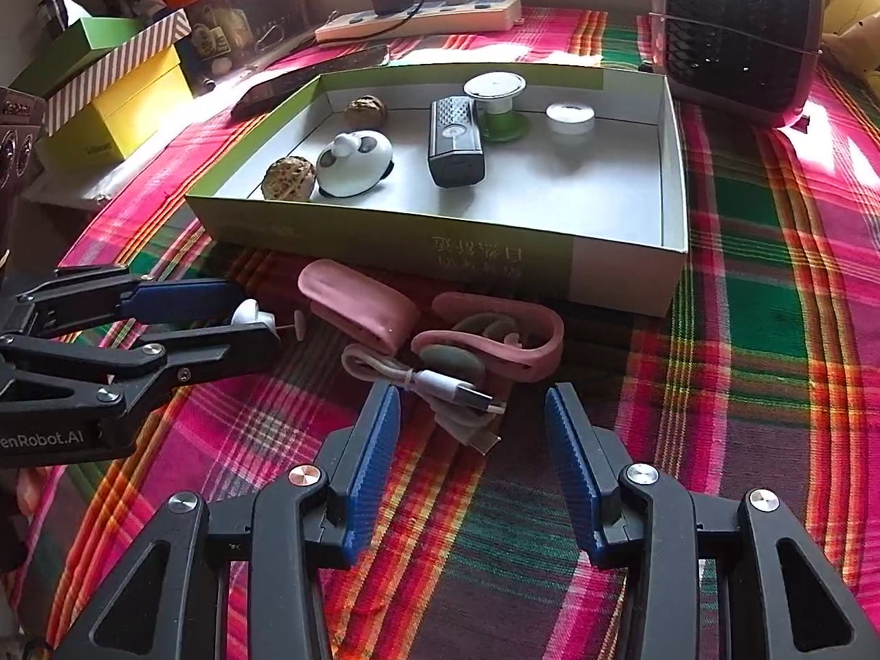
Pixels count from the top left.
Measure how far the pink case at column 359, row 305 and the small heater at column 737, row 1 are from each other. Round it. 27 cm
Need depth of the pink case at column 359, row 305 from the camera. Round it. 14 cm
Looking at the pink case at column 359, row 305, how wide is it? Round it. 2 cm
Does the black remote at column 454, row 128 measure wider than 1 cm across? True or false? True
